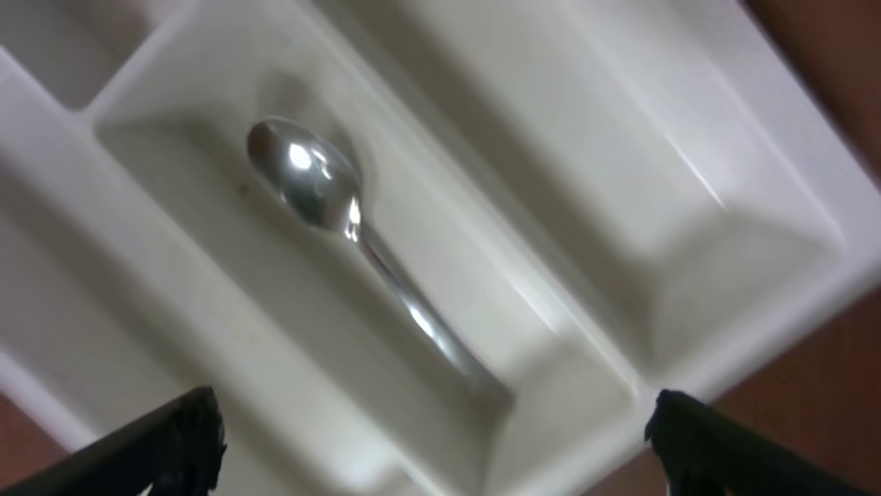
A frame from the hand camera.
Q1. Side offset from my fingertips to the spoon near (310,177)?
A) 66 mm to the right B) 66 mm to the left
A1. B

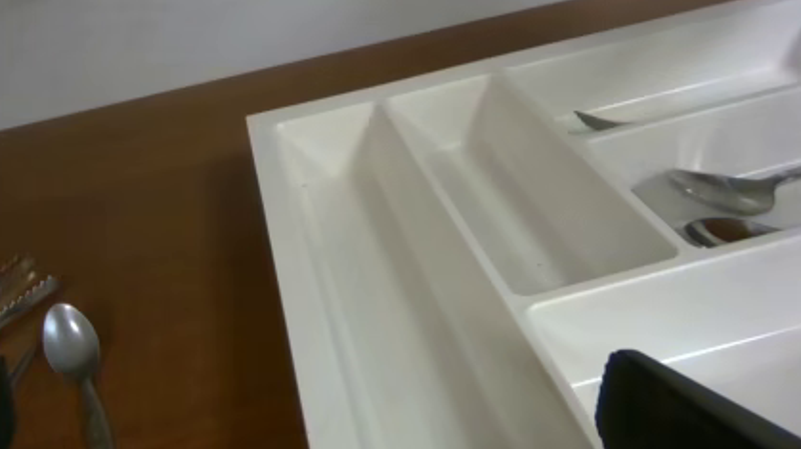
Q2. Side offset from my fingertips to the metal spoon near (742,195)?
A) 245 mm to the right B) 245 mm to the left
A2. A

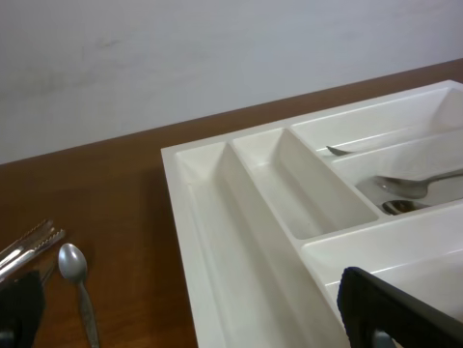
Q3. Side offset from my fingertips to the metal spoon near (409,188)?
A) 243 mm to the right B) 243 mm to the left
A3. A

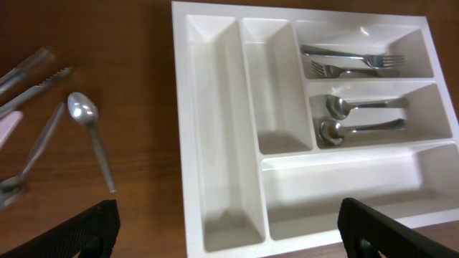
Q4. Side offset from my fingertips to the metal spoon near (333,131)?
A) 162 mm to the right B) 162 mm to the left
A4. A

